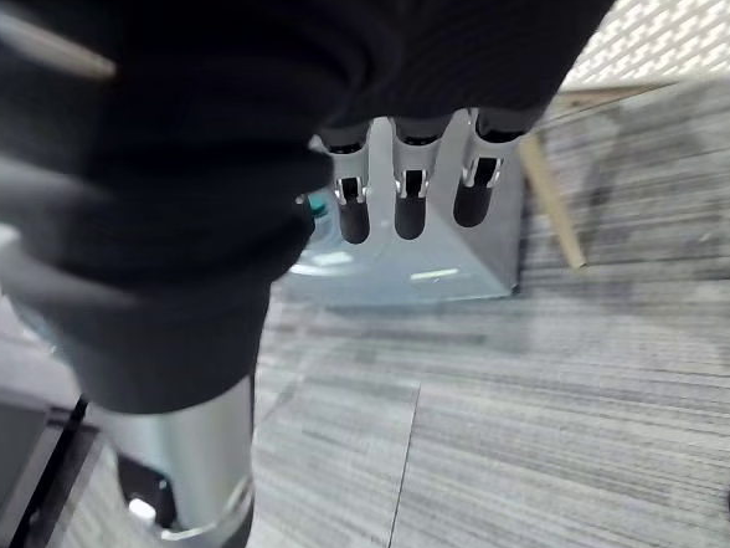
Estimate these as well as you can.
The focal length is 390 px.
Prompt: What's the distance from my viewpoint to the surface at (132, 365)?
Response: Roughly 3 inches.

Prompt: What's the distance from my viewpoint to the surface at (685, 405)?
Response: Roughly 21 inches.

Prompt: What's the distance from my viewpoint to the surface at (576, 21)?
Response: Roughly 3 inches.

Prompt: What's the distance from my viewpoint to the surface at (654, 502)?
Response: Roughly 20 inches.

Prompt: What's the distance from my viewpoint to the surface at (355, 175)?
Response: Roughly 7 inches.

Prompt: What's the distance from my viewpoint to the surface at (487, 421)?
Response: Roughly 27 inches.

